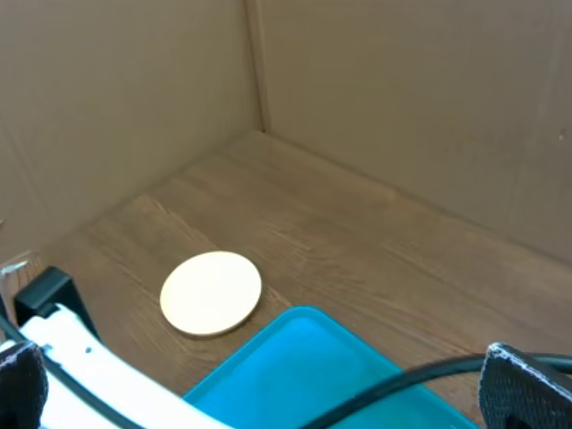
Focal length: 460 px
Input: Using depth, how far is the point at column 194, row 338 from the point at column 286, row 103?
Output: 666 mm
Input: Please tell me the depth of the point at column 335, row 240 as seen from the camera.
Output: 932 mm
Input: distance camera the point at column 194, row 338
Output: 785 mm
Input: Is the gap between the camera and the point at column 251, row 299 smaller than 2000 mm? Reply YES or NO.
Output: YES
Input: 400 mm: is the point at column 96, row 70 farther than that from the camera? Reply YES or NO.
Output: YES
Input: What's the 3D distance the point at column 198, row 304 to the point at column 335, row 240?
Output: 302 mm
Input: Give me the depth of the point at column 286, row 103.
Output: 1186 mm
